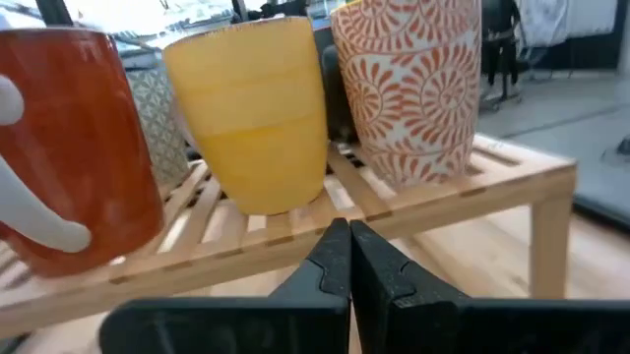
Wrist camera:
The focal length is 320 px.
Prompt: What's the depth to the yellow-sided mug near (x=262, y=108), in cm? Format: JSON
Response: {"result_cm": 16.4}

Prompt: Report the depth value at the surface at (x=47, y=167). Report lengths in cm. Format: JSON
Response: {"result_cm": 15.5}

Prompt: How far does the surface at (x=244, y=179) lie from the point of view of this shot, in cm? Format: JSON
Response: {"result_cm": 18.6}

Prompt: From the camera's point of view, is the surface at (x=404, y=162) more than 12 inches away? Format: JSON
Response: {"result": false}

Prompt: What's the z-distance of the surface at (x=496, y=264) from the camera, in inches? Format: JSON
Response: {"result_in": 13.8}

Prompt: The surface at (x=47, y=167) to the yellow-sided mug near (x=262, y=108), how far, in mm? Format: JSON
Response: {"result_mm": 109}

